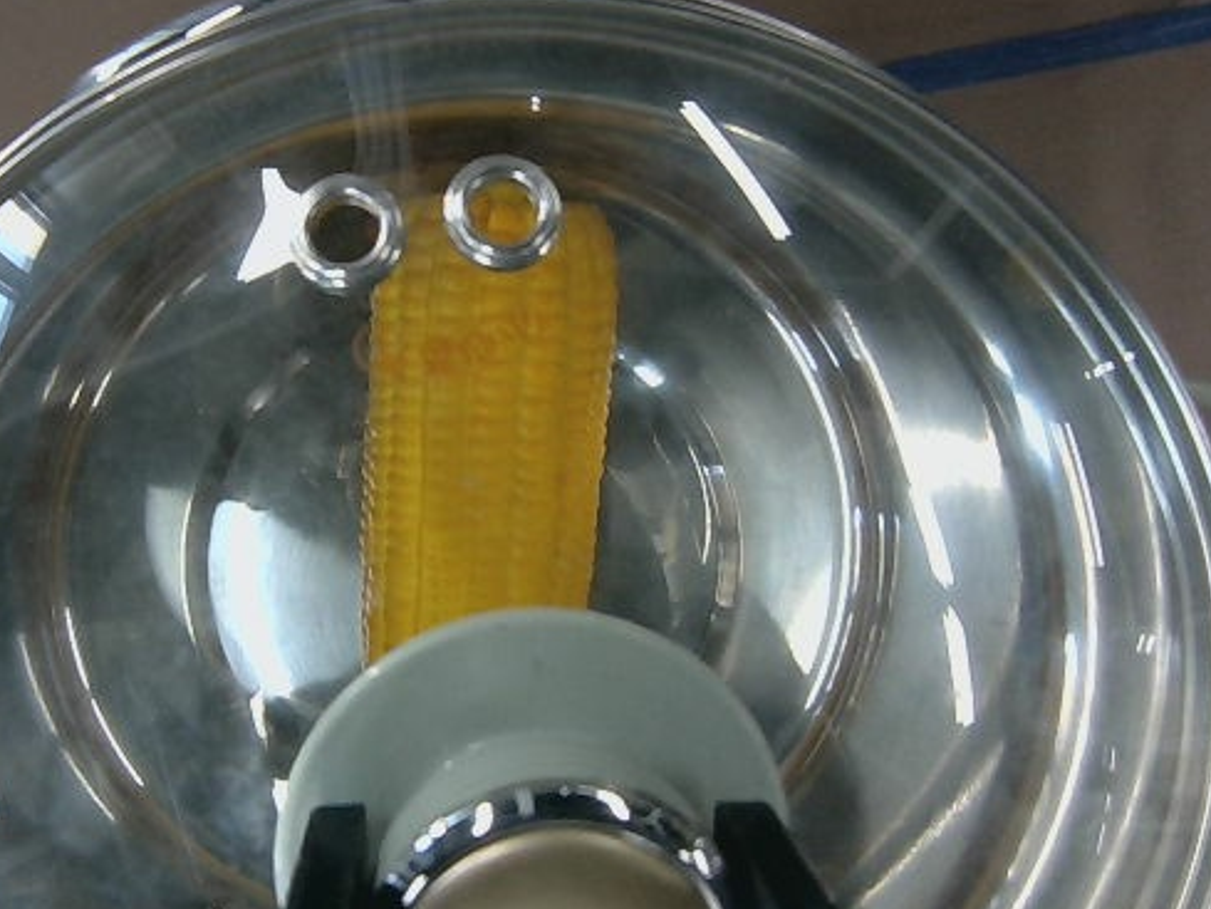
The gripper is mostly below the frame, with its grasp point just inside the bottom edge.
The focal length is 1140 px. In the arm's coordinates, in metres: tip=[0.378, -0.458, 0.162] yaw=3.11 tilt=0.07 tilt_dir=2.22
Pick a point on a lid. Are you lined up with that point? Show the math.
Lid: pixel (890, 469)
Going straight down, the gripper lands at: (540, 866)
Offset right in the image ≈ 0.085 m
Offset up in the image ≈ 0.039 m
Image right, in the arm's axes = (cos(yaw), sin(yaw)) = (cos(3.11), sin(3.11)) = (-1.000, 0.032)
Image up, in the arm's axes = (-sin(yaw), cos(yaw)) = (-0.032, -1.000)
Move = offset right × image right + offset up × image up = 0.085 × (-1.000, 0.032) + 0.039 × (-0.032, -1.000) = (-0.086, -0.036) m
Target = tip + move = (0.378, -0.458) + (-0.086, -0.036) = (0.292, -0.494) m
Distance to move = √((-0.086)² + (-0.036)²) = 0.093 m
Lined up (within 0.02 m)? 0.093 ≥ 0.02, so no
